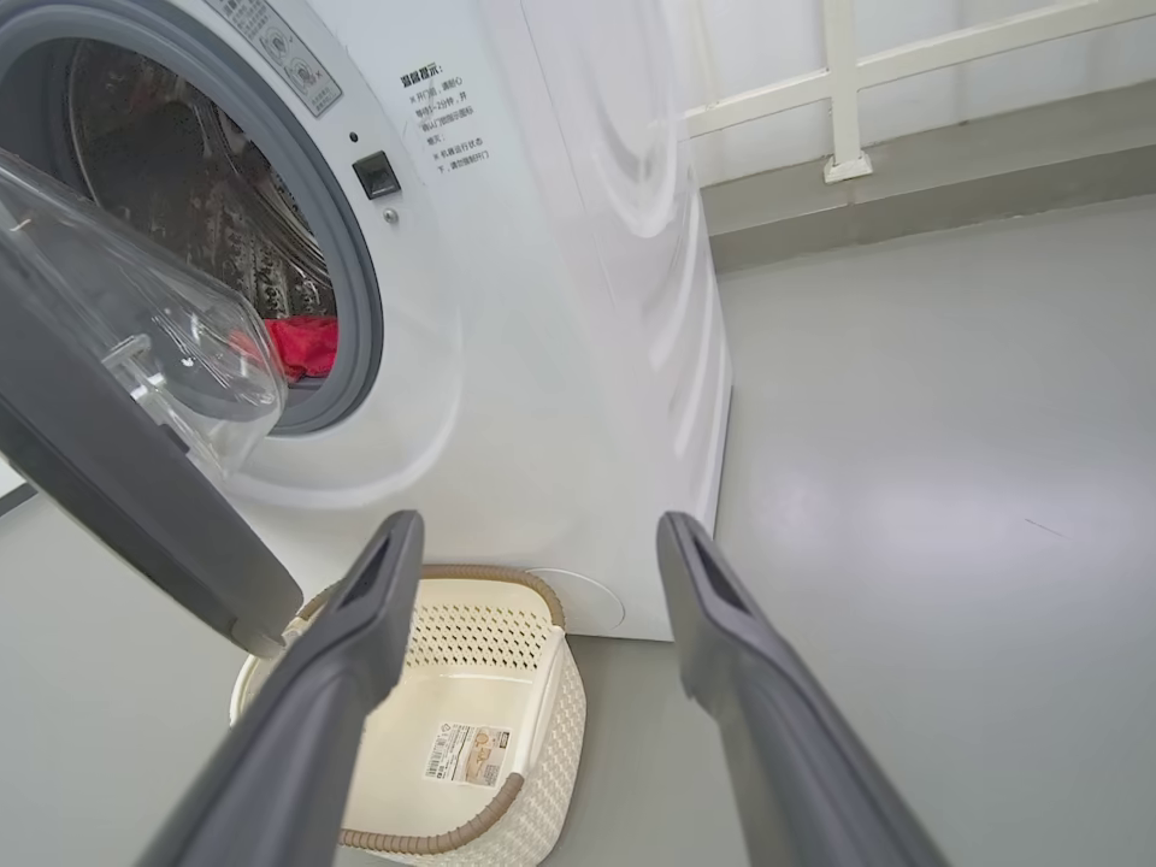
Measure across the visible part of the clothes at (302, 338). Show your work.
Physical span ≈ 5.8 cm
Endpoints: (300, 315), (307, 377)
Span in pixels = √((307 − 300)² + (377 − 315)²) = 62 px
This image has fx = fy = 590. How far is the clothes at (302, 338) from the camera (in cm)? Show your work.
Depth = focal length × physical span ÷ span in pixels = 590 × 5.8 ÷ 62 = 55.2 cm
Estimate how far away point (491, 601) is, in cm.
55.7
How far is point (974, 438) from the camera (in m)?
0.613
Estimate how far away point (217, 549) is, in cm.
24.6
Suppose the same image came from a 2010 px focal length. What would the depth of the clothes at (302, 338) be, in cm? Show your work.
Depth = focal length × physical span ÷ span in pixels = 2010 × 5.8 ÷ 62 = 188.0 cm
